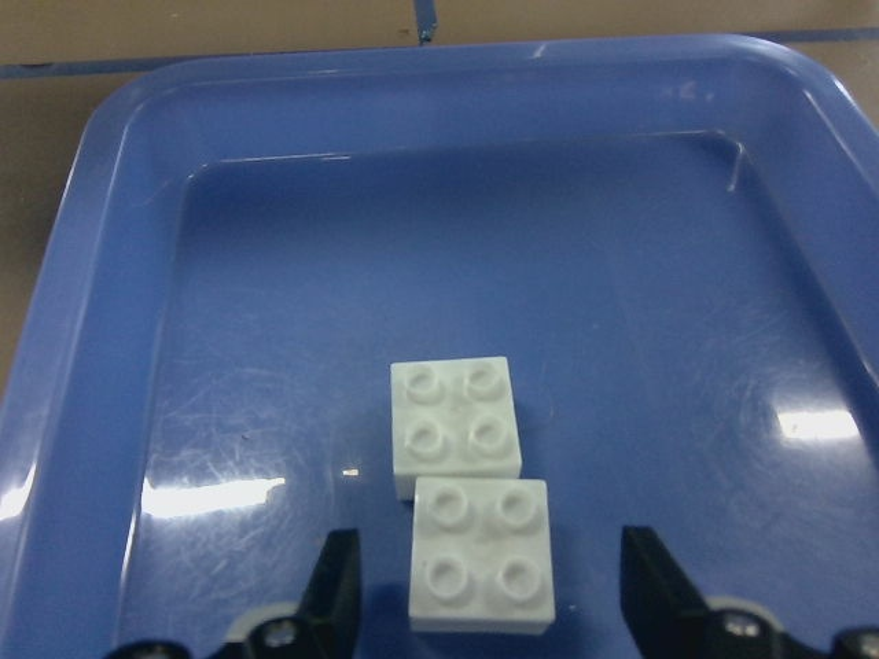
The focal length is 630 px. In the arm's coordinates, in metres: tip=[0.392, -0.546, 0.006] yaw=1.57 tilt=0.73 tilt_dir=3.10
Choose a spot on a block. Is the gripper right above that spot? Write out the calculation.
Block: at (481, 577)
Spot straight below the gripper: (490, 563)
Offset right in the image ≈ -0.004 m
Offset up in the image ≈ -0.007 m
Image right, in the arm's axes = (cos(yaw), sin(yaw)) = (cos(1.57), sin(1.57)) = (0.001, 1.000)
Image up, in the arm's axes = (-sin(yaw), cos(yaw)) = (-1.000, 0.001)
Move = offset right · image right + offset up · image up = -0.004 · (0.001, 1.000) + (-0.007) · (-1.000, 0.001) = (0.007, -0.004) m
Target = tip + move = (0.392, -0.546) + (0.007, -0.004) = (0.399, -0.550) m
Length of the move = √(0.007² + (-0.004)²) = 0.008 m
Lined up (within 0.02 m)? 0.008 < 0.02, so yes
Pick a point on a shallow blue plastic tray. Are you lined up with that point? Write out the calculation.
Shallow blue plastic tray: at (639, 218)
Spot straight below the gripper: (490, 563)
Offset right in the image ≈ 0.062 m
Offset up in the image ≈ 0.121 m
Image right, in the arm's axes = (cos(yaw), sin(yaw)) = (cos(1.57), sin(1.57)) = (0.001, 1.000)
Image up, in the arm's axes = (-sin(yaw), cos(yaw)) = (-1.000, 0.001)
Move = offset right · image right + offset up · image up = 0.062 · (0.001, 1.000) + 0.121 · (-1.000, 0.001) = (-0.121, 0.062) m
Target = tip + move = (0.392, -0.546) + (-0.121, 0.062) = (0.271, -0.484) m
Length of the move = √((-0.121)² + 0.062²) = 0.136 m
Lined up (within 0.02 m)? 0.136 ≥ 0.02, so no
